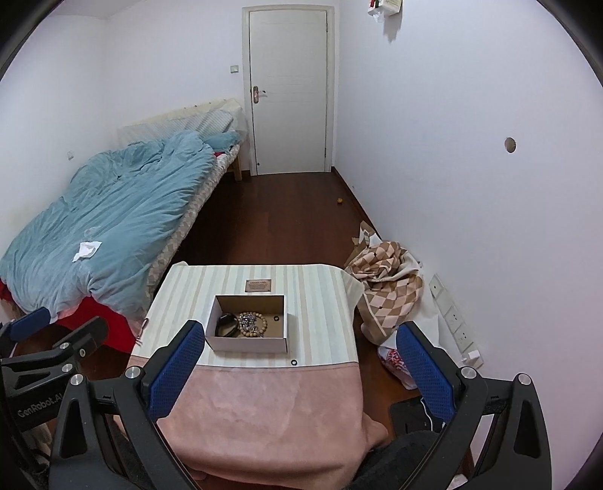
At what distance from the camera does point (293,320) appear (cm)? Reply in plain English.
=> Looks like 57.1 centimeters.
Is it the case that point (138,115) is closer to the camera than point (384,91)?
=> no
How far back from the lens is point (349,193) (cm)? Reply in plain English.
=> Roughly 206.6 centimeters from the viewpoint.
